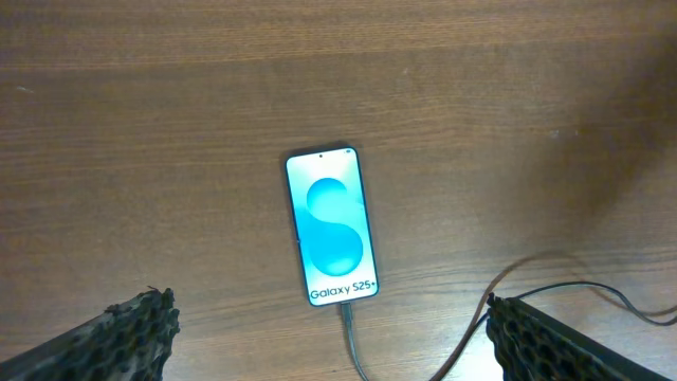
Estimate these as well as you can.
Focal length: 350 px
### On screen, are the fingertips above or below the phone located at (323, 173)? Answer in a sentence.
In the shot, the fingertips are below the phone located at (323, 173).

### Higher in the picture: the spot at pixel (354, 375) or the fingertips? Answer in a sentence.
The fingertips are higher in the picture.

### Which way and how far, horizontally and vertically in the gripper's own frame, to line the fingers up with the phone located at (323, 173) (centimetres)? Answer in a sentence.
Go 1.6cm left and 6.6cm down.

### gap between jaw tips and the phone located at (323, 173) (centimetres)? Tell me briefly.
About 26.3cm from the phone located at (323, 173).

